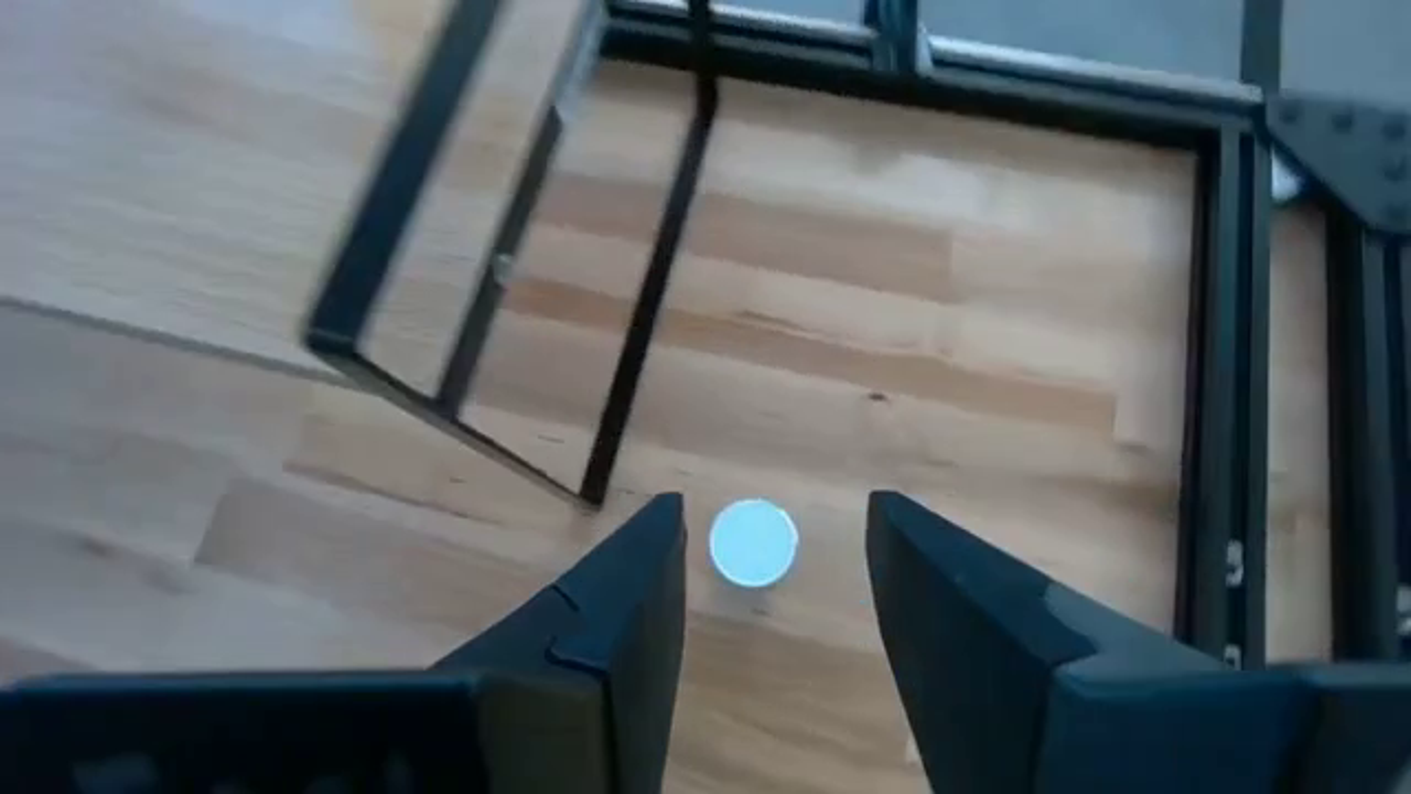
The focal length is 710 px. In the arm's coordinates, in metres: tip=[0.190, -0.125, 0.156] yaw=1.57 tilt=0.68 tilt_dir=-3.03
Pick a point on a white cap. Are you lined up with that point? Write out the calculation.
White cap: at (752, 528)
Going straight down, the gripper lands at: (790, 573)
Gap right in the picture ≈ -0.011 m
Gap up in the picture ≈ 0.014 m
Picture right, in the arm's axes = (cos(yaw), sin(yaw)) = (cos(1.57), sin(1.57)) = (0.001, 1.000)
Picture up, in the arm's axes = (-sin(yaw), cos(yaw)) = (-1.000, 0.001)
Move = gap right × picture right + gap up × picture up = -0.011 × (0.001, 1.000) + 0.014 × (-1.000, 0.001) = (-0.014, -0.011) m
New position = tip + move = (0.190, -0.125) + (-0.014, -0.011) = (0.176, -0.136) m
Distance to move = √((-0.014)² + (-0.011)²) = 0.018 m
Lined up (within 0.02 m)? 0.018 < 0.02, so yes
